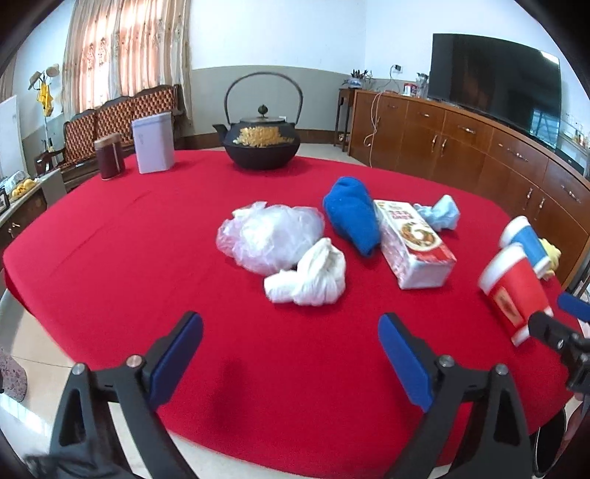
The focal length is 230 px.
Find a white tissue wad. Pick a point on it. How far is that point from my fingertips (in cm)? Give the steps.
Where the fingertips would meet: pixel (288, 310), depth ≈ 13.1 cm
White tissue wad: pixel (308, 276), depth ≈ 15.1 cm
Ahead = object depth - fingertip depth = 15.1 - 13.1 = 2.0 cm
Right of the fingertips ≈ 1.3 cm
Down from the fingertips ≈ -1.8 cm
Total distance = √(ahead² + right² + down²) = √(2.0² + 1.3² + (-1.8)²) = 3.0 cm
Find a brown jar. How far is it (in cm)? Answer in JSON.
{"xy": [110, 157], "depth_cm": 36.8}
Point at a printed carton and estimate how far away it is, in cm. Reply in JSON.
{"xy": [413, 247], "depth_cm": 18.0}
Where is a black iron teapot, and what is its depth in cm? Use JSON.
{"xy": [262, 144], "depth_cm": 34.8}
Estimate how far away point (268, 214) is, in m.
0.17
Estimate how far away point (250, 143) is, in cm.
34.7
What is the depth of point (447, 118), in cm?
98.1
